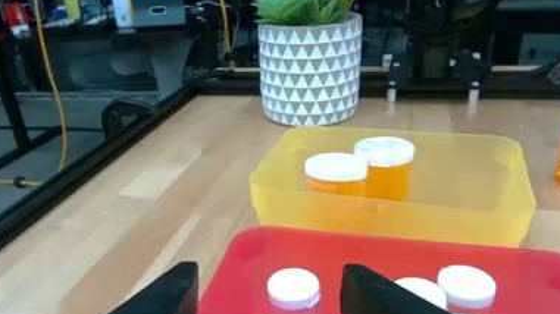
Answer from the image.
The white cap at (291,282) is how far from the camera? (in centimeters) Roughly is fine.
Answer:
25cm.
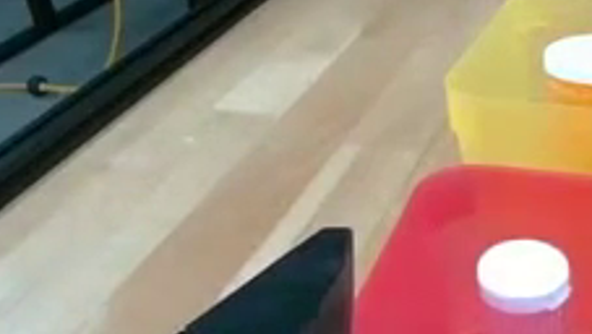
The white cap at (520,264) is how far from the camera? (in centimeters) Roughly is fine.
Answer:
25cm.
